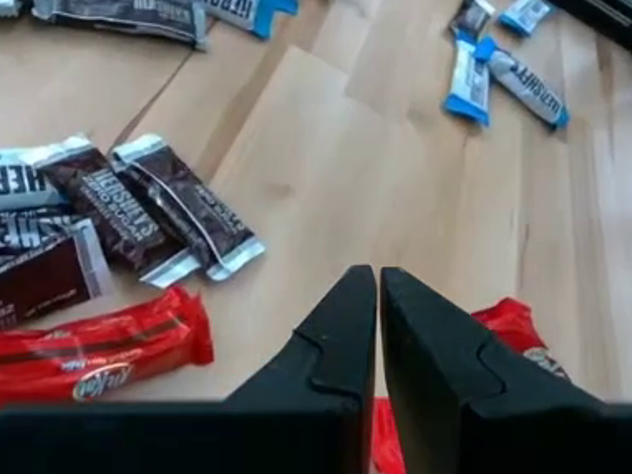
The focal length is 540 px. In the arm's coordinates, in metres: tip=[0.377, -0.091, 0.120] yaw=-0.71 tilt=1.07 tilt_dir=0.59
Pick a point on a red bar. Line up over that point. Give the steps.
Red bar: pixel (70, 353)
Going straight down, the gripper lands at: (210, 432)
Offset right in the picture ≈ -0.053 m
Offset up in the picture ≈ 0.015 m
Picture right, in the arm's axes = (cos(yaw), sin(yaw)) = (cos(-0.71), sin(-0.71)) = (0.758, -0.652)
Picture up, in the arm's axes = (-sin(yaw), cos(yaw)) = (0.652, 0.758)
Move = offset right * picture right + offset up * picture up = -0.053 * (0.758, -0.652) + 0.015 * (0.652, 0.758) = (-0.030, 0.046) m
Goal = tip + move = (0.377, -0.091) + (-0.030, 0.046) = (0.347, -0.045) m
Distance to move = sqrt((-0.030)^2 + 0.046^2) = 0.055 m
Lined up already (within 0.02 m)? 0.055 >= 0.02, so no
